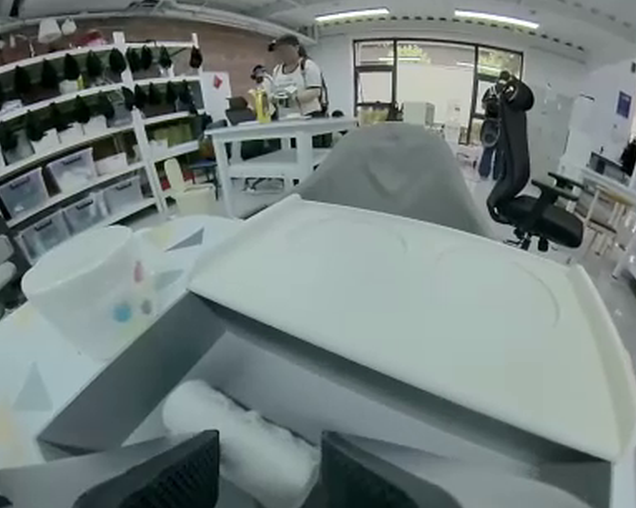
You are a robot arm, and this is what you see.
The point at 178,130 lies at a distance from the raised lid at pixel 399,302 of about 3573 millimeters.
Seen from the camera, the raised lid at pixel 399,302 lies at a depth of 128 millimeters.
For the point at 42,356 versus the point at 178,130, closer to the camera is the point at 42,356.
The image puts the point at 352,226 at a depth of 194 millimeters.
